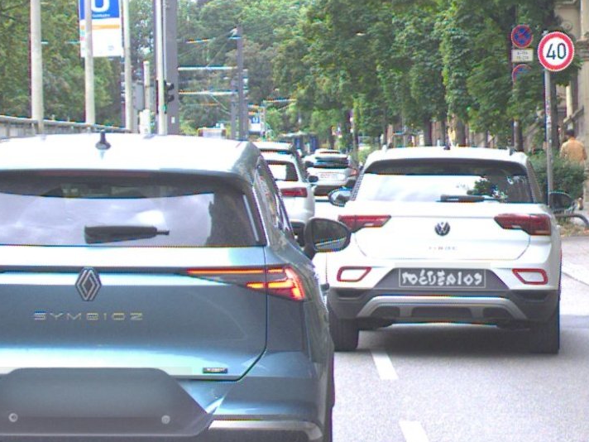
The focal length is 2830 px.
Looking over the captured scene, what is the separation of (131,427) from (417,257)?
10822mm

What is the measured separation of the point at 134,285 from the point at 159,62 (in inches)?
1630

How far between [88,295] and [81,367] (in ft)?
0.92

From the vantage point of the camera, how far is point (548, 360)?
67.8 ft

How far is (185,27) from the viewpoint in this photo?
2463 inches

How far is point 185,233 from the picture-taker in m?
9.77

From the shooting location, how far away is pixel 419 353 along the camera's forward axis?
2152cm

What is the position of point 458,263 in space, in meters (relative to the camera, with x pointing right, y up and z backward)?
(1.18, -0.30, -20.31)

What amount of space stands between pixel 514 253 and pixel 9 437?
36.1ft

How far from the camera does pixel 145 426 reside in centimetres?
965

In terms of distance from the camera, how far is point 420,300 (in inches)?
798

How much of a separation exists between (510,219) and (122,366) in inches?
429

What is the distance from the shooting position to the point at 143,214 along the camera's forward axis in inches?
384

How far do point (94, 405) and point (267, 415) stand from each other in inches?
23.0

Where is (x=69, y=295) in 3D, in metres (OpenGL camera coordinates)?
(-0.75, -0.25, -9.57)

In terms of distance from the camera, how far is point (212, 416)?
9647 mm

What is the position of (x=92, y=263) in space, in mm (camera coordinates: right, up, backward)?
(-679, -143, -9609)

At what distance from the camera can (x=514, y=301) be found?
66.5 ft
